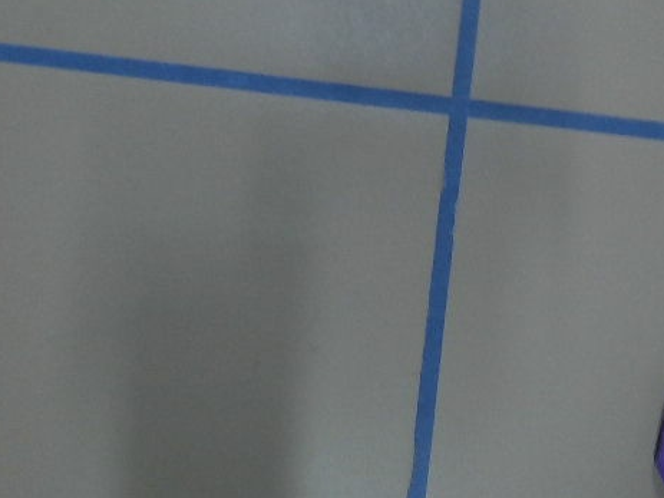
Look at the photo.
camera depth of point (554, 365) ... 34.6 centimeters
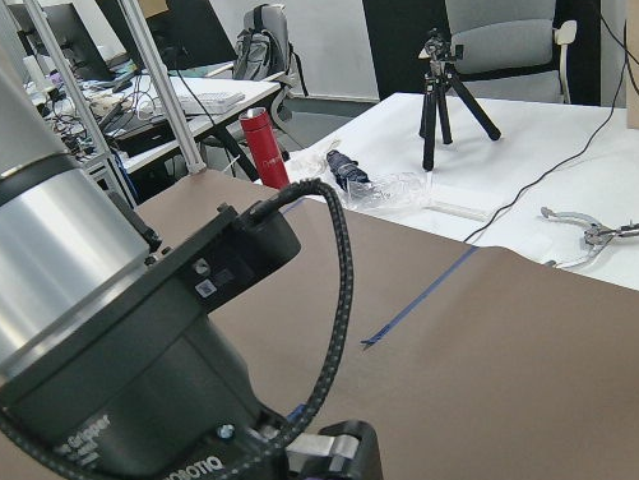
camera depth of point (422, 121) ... 140.8 centimeters
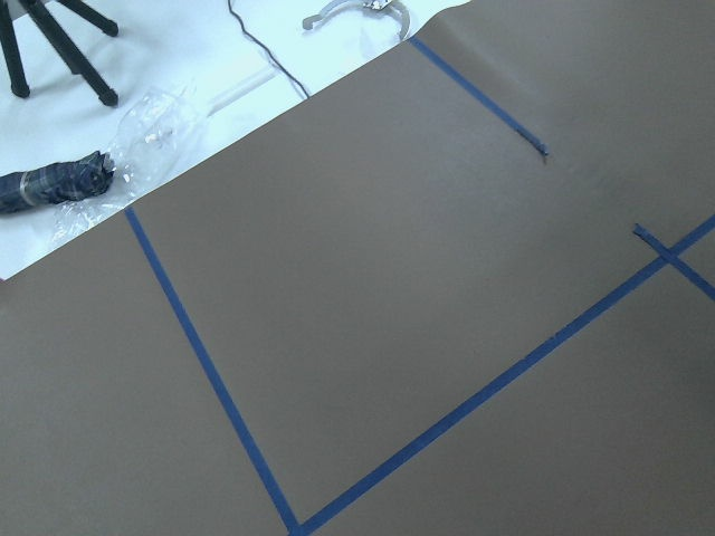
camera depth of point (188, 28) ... 90.1 centimeters
